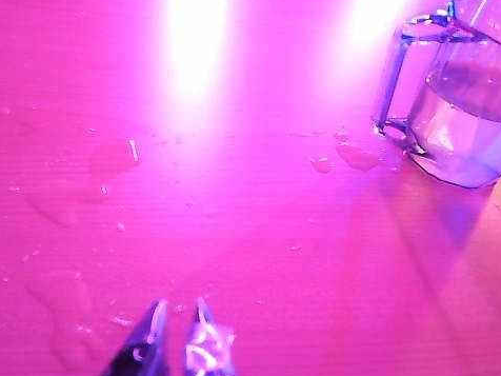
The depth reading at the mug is 27 cm.
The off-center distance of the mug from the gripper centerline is 14 cm to the right.
